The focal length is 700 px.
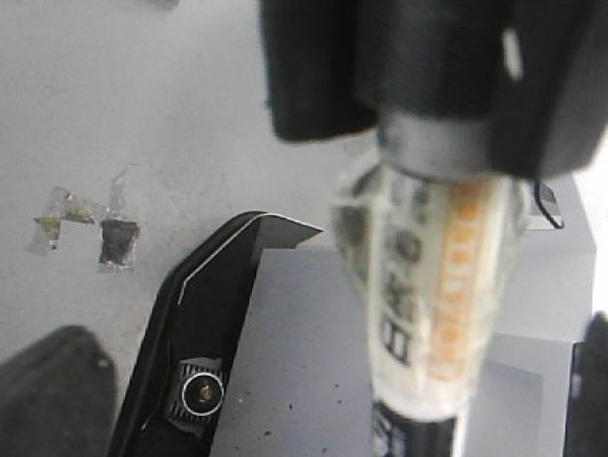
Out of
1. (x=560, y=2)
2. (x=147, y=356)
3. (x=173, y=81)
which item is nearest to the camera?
(x=560, y=2)

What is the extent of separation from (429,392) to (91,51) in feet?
3.436

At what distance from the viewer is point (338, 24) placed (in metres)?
0.072

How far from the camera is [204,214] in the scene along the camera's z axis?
1067 millimetres

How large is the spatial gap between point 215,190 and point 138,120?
0.152m

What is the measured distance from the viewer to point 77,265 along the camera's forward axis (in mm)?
984

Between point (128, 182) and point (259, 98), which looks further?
point (259, 98)

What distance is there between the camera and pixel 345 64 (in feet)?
0.246

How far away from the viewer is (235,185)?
3.590ft

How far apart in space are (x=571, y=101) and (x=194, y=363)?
836 millimetres

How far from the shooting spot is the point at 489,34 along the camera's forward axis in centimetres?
6.4

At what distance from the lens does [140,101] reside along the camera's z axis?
1062mm

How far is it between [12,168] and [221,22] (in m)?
0.396

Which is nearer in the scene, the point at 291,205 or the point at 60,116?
the point at 60,116

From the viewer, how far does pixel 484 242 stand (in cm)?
8.2

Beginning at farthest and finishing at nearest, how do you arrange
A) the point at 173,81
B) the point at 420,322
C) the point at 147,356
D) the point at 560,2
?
the point at 173,81 → the point at 147,356 → the point at 420,322 → the point at 560,2

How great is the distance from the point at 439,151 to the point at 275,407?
69.0 cm

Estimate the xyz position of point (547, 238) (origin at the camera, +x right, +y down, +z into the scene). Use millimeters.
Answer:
(179, 7, 505)

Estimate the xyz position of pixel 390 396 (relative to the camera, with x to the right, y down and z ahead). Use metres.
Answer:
(0.012, 0.023, 0.097)

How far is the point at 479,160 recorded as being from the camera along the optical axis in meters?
0.073

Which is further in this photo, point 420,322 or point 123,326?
point 123,326

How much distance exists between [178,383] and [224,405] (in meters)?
0.062

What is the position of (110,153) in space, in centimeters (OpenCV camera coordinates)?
(-27.9, -10.9, 103.1)
